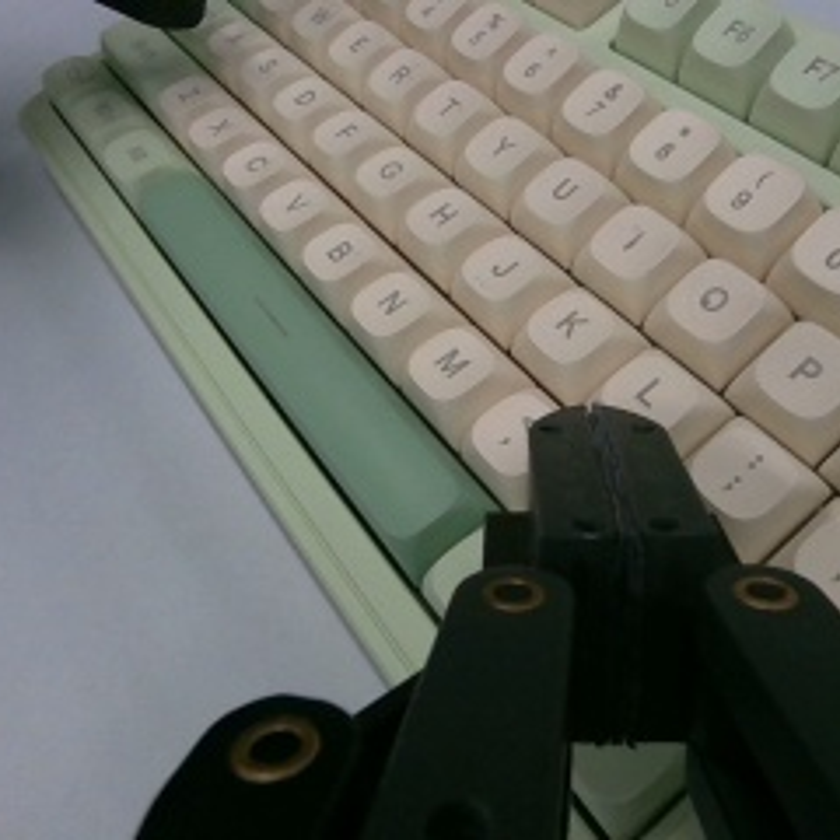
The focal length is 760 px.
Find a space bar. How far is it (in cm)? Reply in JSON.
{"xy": [418, 498], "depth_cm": 11.9}
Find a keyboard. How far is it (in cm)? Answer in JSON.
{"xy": [460, 215], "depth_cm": 14.6}
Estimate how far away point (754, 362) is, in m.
0.12
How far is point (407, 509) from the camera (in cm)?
11.9
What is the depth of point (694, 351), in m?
0.12
